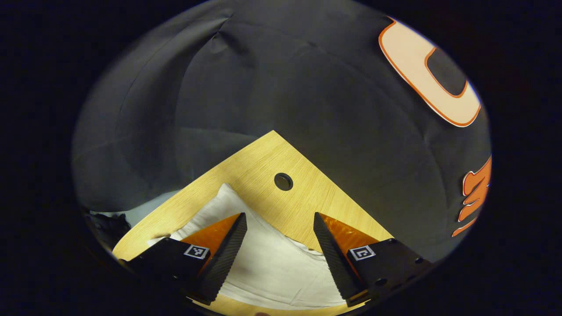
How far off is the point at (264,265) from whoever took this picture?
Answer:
19.1cm
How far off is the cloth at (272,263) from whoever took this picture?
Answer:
19.9cm
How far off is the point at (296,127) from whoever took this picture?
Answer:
37.1cm
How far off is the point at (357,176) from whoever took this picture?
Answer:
35.6cm
